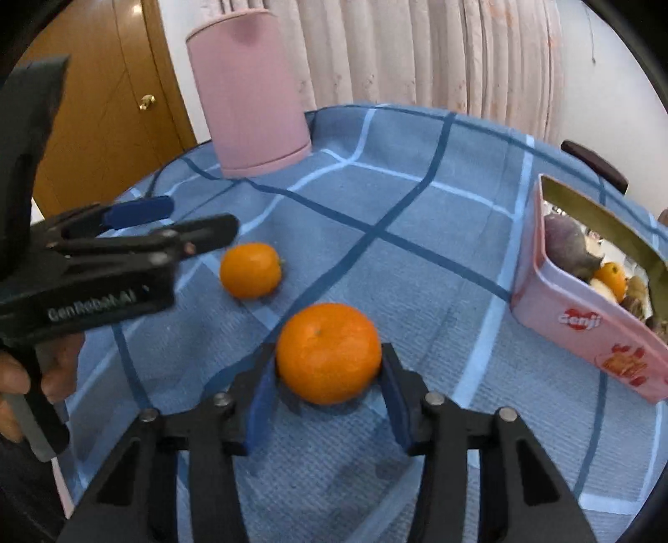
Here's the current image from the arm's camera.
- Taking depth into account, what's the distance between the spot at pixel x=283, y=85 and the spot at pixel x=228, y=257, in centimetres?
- 24.3 cm.
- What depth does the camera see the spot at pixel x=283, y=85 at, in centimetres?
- 23.9 cm.
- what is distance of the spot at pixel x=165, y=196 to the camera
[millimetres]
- 160 mm.
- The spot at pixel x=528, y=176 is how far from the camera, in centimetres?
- 19.1 cm.
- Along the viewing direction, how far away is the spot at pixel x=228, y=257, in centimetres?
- 15.3 cm.
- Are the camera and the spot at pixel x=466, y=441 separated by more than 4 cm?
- Yes.
